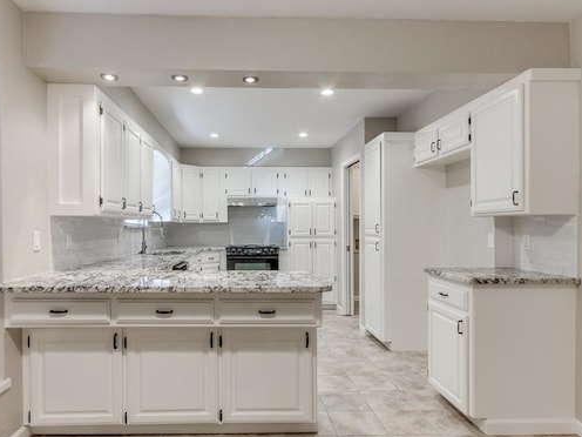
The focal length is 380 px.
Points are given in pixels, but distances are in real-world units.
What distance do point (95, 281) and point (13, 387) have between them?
2.45 ft

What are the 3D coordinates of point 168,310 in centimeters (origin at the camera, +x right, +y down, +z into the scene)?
(-70, 52, 214)

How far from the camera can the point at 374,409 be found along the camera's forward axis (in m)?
2.68

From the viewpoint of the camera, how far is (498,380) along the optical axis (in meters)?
2.41

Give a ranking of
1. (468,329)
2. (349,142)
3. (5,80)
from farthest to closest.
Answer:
(349,142)
(468,329)
(5,80)

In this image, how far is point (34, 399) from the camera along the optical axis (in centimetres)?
215

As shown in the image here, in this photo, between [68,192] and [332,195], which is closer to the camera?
[68,192]

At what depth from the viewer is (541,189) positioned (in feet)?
7.81

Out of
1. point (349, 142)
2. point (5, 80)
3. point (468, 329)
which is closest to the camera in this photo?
point (5, 80)

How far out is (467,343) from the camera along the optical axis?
7.99ft

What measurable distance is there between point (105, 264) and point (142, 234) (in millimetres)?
1514

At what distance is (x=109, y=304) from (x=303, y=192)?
14.1 ft

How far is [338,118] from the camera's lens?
462 centimetres

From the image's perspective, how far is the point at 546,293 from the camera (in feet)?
8.00

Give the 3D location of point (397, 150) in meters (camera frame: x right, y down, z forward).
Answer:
(1.07, -0.68, 3.97)

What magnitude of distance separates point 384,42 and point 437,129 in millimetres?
1221

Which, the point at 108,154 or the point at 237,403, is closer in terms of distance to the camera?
the point at 237,403

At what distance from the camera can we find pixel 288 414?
225cm

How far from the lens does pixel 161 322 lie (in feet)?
6.99

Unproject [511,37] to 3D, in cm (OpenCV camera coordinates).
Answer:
(139, -115, 254)

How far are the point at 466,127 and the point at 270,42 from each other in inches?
62.1

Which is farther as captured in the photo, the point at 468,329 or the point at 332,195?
the point at 332,195

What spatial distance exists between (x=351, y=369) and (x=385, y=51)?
2595 millimetres
